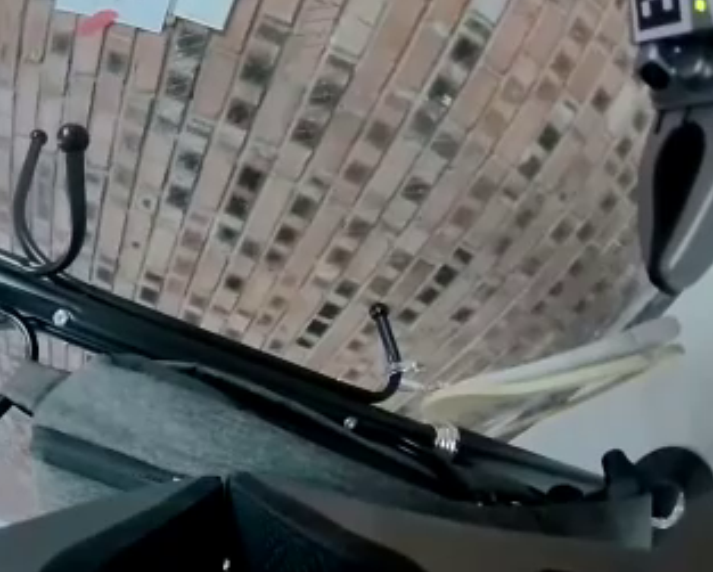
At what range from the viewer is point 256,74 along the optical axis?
51.5 centimetres

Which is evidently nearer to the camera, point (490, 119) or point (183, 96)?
point (183, 96)

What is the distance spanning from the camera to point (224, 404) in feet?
0.421

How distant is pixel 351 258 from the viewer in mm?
750

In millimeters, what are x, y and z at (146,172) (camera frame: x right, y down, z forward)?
(-380, -231, 555)

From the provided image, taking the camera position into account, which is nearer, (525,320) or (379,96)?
(379,96)

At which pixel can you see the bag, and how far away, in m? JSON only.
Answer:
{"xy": [169, 422], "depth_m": 0.113}

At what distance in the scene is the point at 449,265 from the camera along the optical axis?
801mm

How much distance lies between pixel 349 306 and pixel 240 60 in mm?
554

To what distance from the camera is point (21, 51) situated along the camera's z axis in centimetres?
35.6

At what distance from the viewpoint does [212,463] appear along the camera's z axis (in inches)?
4.55

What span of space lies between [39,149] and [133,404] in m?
0.351

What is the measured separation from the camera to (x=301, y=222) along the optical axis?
0.682 m

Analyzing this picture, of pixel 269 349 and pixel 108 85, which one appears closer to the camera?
pixel 108 85

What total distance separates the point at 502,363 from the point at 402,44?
33.19 inches

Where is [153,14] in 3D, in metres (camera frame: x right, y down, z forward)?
(-0.280, -0.457, 0.415)

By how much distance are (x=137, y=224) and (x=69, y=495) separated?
0.651m

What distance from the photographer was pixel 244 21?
1.523ft
